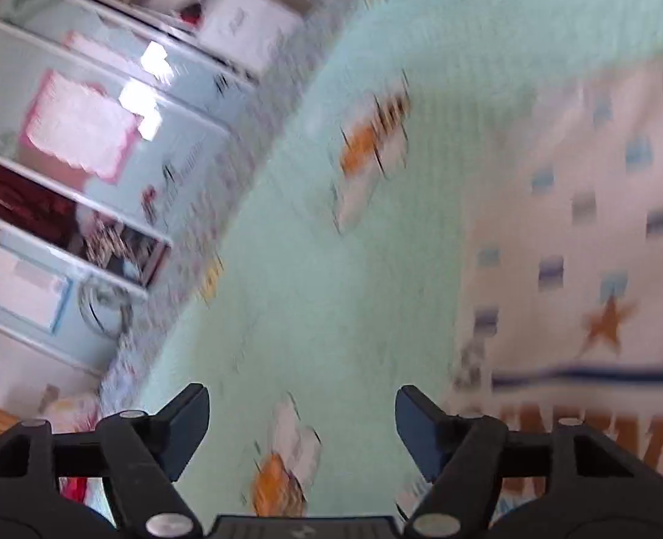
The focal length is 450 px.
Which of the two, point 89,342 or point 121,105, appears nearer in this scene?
point 121,105

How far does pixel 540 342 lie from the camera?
14.3 cm

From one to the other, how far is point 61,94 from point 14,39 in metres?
0.45

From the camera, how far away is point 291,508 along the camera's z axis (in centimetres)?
25.7

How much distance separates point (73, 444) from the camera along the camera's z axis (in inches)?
2.89

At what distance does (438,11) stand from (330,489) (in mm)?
420

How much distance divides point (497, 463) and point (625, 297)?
83mm

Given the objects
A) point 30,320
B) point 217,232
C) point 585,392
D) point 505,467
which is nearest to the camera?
point 505,467

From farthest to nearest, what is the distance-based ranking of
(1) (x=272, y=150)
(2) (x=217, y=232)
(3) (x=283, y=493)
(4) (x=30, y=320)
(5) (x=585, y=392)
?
(4) (x=30, y=320) > (2) (x=217, y=232) > (1) (x=272, y=150) > (3) (x=283, y=493) > (5) (x=585, y=392)

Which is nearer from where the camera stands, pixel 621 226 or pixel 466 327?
pixel 621 226

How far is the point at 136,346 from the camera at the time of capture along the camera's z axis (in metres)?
1.24

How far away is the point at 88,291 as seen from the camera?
2407 millimetres

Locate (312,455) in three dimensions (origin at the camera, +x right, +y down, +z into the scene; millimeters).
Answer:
(-11, 116, 267)

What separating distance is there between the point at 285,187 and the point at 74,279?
2.29 m

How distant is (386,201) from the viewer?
0.33 metres

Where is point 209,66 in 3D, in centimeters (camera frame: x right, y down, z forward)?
(-61.1, -104.9, 210.7)

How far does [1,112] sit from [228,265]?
2158 millimetres

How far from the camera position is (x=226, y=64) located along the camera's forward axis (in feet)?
6.97

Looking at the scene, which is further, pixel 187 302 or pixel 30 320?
pixel 30 320

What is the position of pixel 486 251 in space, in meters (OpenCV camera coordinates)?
(0.068, -0.008, 0.191)

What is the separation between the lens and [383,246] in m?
0.30

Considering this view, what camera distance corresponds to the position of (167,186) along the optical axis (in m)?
2.29

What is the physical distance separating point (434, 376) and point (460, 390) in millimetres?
45
